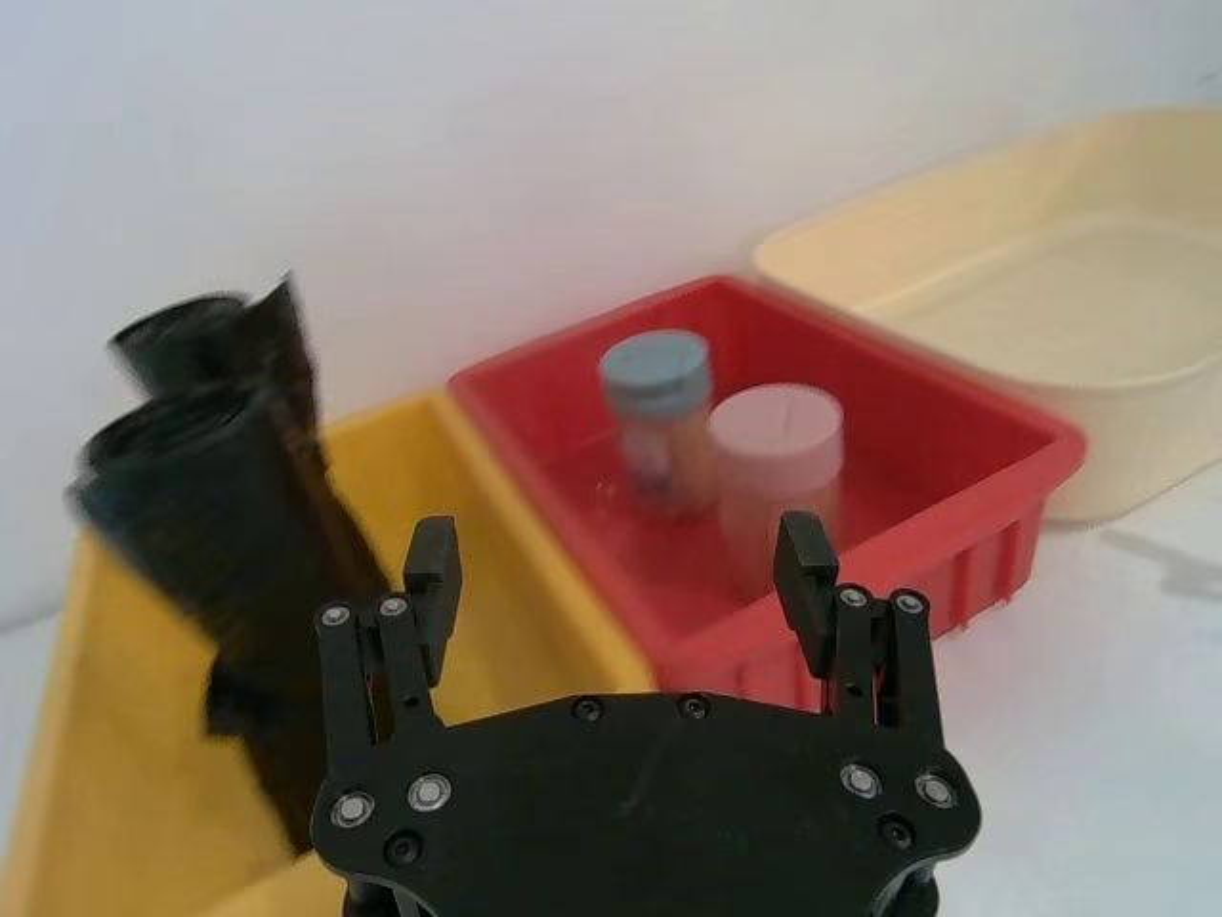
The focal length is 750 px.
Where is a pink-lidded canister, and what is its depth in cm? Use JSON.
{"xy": [795, 444], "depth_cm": 30.6}
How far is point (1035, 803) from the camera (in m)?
0.247
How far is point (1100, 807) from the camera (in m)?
0.244
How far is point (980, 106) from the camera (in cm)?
56.4
